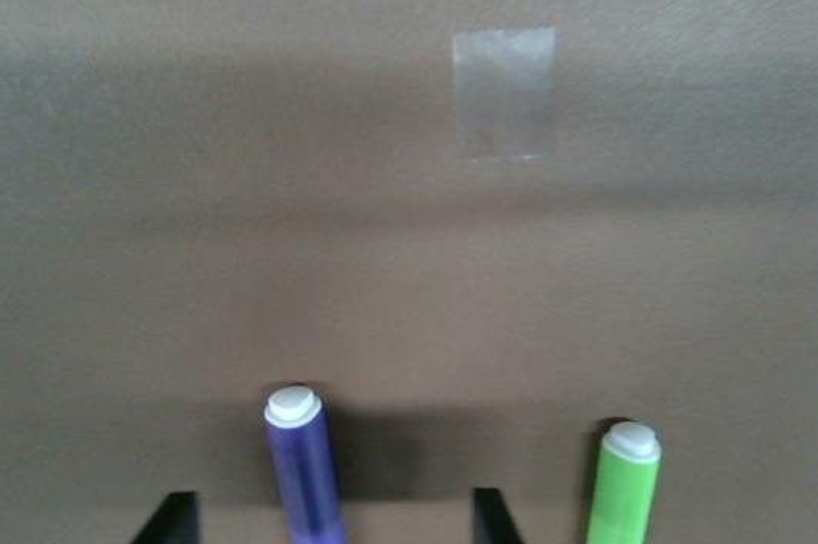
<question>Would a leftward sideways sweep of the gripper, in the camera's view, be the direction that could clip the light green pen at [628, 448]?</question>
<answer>no</answer>
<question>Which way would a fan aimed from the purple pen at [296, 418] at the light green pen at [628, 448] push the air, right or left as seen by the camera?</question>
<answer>right</answer>
